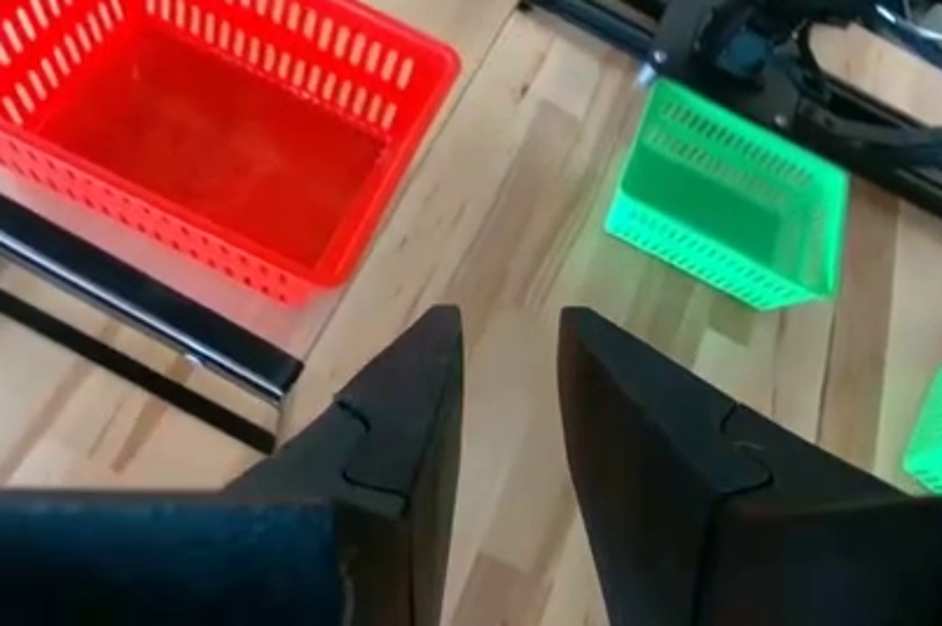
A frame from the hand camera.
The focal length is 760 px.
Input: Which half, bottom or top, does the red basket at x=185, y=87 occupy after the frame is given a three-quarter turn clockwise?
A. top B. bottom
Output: B. bottom
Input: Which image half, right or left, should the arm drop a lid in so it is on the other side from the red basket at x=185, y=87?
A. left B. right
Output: B. right
